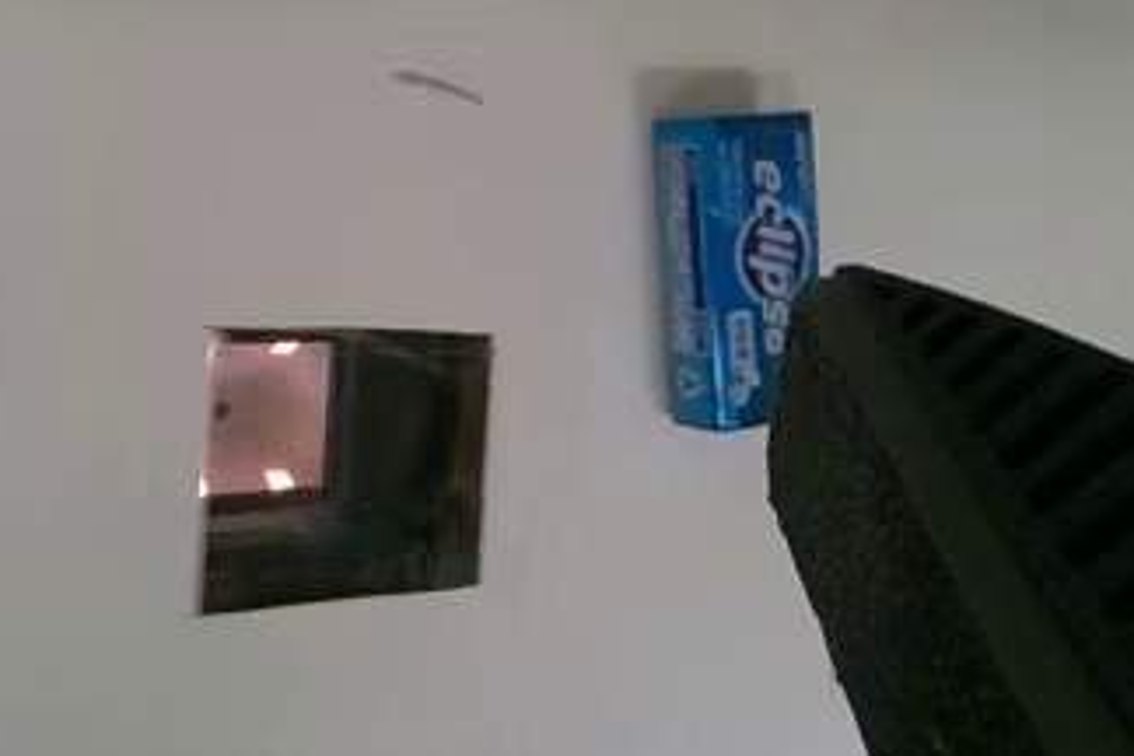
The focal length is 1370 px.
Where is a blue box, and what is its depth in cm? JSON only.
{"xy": [740, 243], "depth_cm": 32.2}
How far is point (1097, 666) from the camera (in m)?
0.073
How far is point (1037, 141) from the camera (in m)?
0.417
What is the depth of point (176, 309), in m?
0.281
